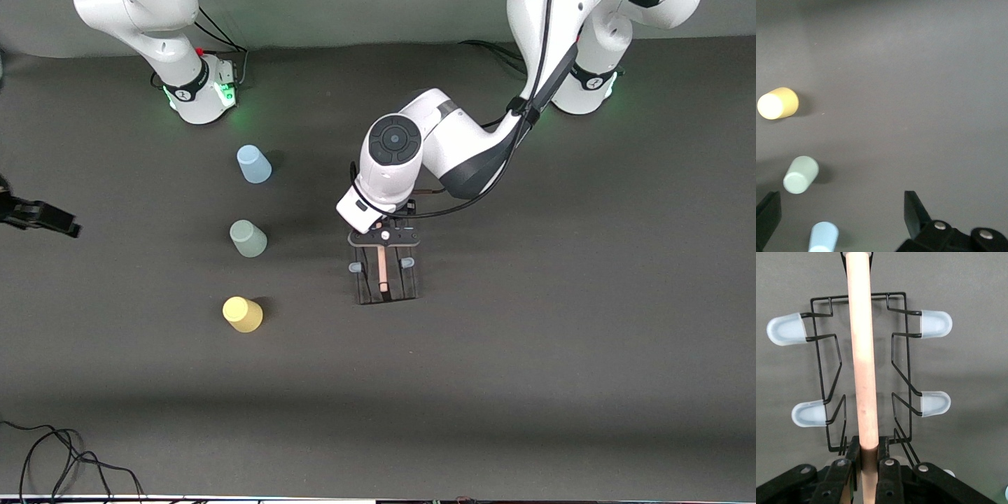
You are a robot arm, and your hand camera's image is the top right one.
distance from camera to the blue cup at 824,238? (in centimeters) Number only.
55.2
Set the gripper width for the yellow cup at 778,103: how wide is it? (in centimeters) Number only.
6.8
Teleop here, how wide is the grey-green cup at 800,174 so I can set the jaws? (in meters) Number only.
0.067
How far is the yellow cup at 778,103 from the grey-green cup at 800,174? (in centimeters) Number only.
17.2
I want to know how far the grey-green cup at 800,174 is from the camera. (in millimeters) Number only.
492
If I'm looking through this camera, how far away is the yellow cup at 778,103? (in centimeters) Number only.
45.4
